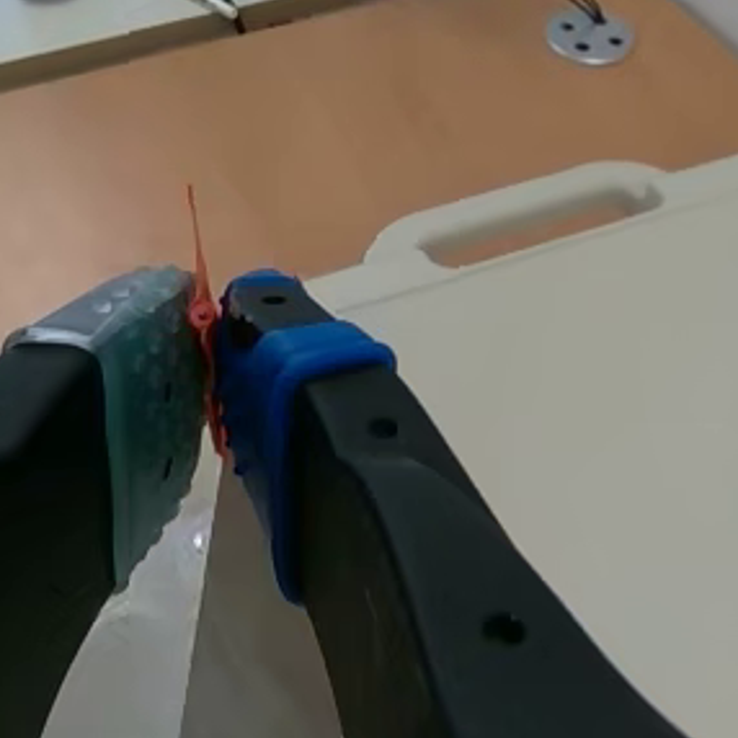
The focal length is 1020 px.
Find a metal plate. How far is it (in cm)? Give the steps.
Position in the image: (594, 45)
Edges: (549, 32), (630, 45)
Span in pixels = √((630 − 549)² + (45 − 32)²) = 82 px
True span ≈ 6.8 cm
Depth = focal length × true span ÷ span in pixels = 1020 × 6.8 ÷ 82 = 84.6 cm
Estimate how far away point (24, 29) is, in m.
0.860
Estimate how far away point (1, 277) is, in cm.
69.0
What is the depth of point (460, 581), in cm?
6.9
